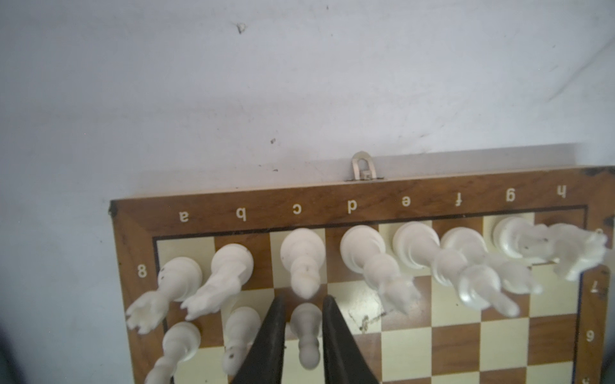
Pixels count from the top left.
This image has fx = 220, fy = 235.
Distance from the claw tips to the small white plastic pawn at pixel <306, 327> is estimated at 8 mm.
